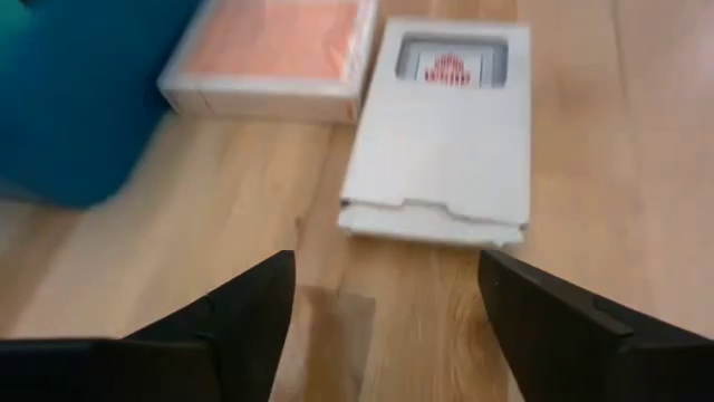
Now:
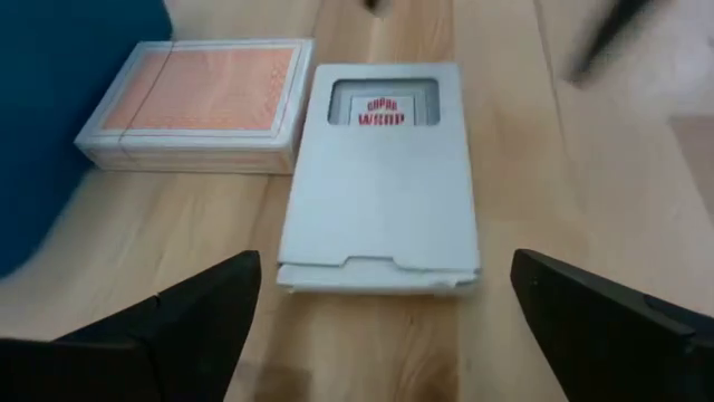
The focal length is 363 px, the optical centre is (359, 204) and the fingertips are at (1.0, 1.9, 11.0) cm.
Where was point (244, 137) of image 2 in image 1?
[314, 86]
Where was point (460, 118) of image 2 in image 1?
[526, 82]
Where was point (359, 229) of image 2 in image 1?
[418, 176]
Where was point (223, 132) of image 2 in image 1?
[294, 80]
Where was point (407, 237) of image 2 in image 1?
[462, 187]
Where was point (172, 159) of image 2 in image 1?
[245, 104]
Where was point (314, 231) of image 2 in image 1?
[376, 174]
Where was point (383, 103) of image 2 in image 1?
[450, 60]
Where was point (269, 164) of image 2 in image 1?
[336, 113]
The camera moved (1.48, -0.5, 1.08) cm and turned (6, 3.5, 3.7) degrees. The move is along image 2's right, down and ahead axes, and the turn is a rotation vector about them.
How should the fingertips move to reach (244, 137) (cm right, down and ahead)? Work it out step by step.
In image 1: (314, 86)
Lens distortion: small
Corrected for the turn = (314, 86) rotated by (-6, -3.5, -3.7) degrees = (287, 130)
Disparity in x = 287 - 244 = 43 px
Pixels from centre = 287 - 359 = -72 px
Depth = (focal length × move right - pixels from centre × move ahead) / disparity = (363 × 1.48 - (-72) × 1.08) / 43 = (537.24 - (-77.76)) / 43 = 615 / 43 = 14.3 cm
Right of the camera = (x - centre x) × depth / focal length = (244 - 359) × 14.3 / 363 = -4.5 cm
Down from the camera = (y - centre y) × depth / focal length = (137 - 204) × 14.3 / 363 = -2.6 cm
Offset = (right, down, depth) - fingertips = (-4.5, -2.6, 14.3) - (1.0, 1.9, 11.0) = (-5.5, -4.5, 3.3) cm
Would closing now pinch that exact spot? no
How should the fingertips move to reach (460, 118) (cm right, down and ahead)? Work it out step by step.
In image 1: (526, 82)
Lens distortion: small
Corrected for the turn = (526, 82) rotated by (-6, -3.5, -3.7) degrees = (489, 116)
Disparity in x = 489 - 460 = 29 px
Pixels from centre = 489 - 359 = 130 px
Depth = (focal length × move right - pixels from centre × move ahead) / disparity = (363 × 1.48 - 130 × 1.08) / 29 = (537.24 - 140.4) / 29 = 396.84 / 29 = 13.7 cm
Right of the camera = (x - centre x) × depth / focal length = (460 - 359) × 13.7 / 363 = 3.8 cm
Down from the camera = (y - centre y) × depth / focal length = (118 - 204) × 13.7 / 363 = -3.2 cm
Offset = (right, down, depth) - fingertips = (3.8, -3.2, 13.7) - (1.0, 1.9, 11.0) = (2.8, -5.1, 2.7) cm
Would closing now pinch that exact spot? no
